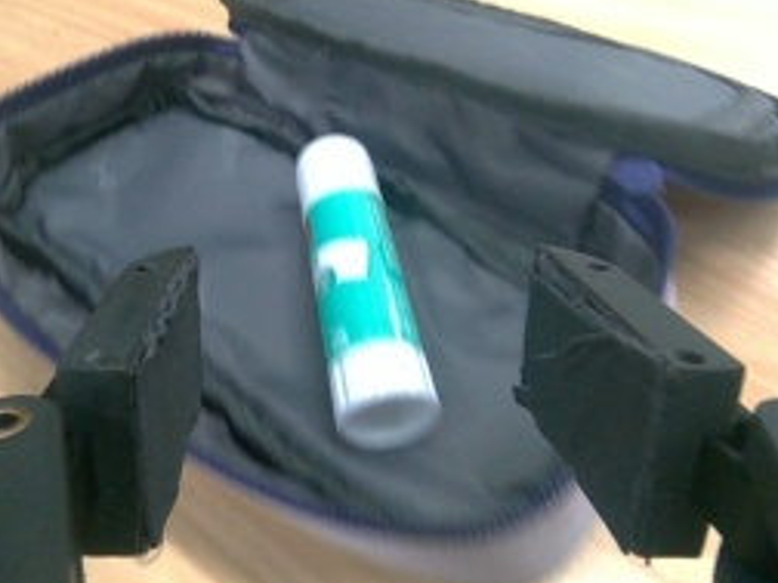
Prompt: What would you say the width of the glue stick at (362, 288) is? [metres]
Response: Looks like 0.024 metres.

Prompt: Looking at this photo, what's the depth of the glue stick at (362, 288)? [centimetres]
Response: Estimated at 17.4 centimetres.

